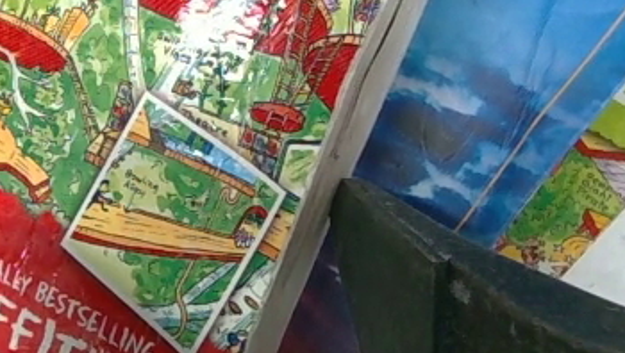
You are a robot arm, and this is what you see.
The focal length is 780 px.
[request] Guess how far point <77, 221> is from the lens. Answer in mm. No need to be exact. Leave out the unit.
[reply] 155
[request] Report the point-to-point distance between point <316, 161> and point <81, 175>. Answer in mm. No need to be exact. Leave out the unit.
[reply] 51
[request] What's the camera depth reading for point <299, 321>? Answer in mm. No need to be exact. Leave out the unit.
[reply] 159
[request] Taking depth into account, what's the distance between point <215, 86> and point <299, 321>? Answer in mm. No need to be exact. Leave out the unit.
[reply] 50
[request] What is the depth value of point <81, 175>? Answer in mm. No need to be exact. Leave out the unit.
[reply] 155
[request] Tell me the distance between the camera and point <316, 161>. Answer in mm. No need to be exact. Leave out the unit.
[reply] 139
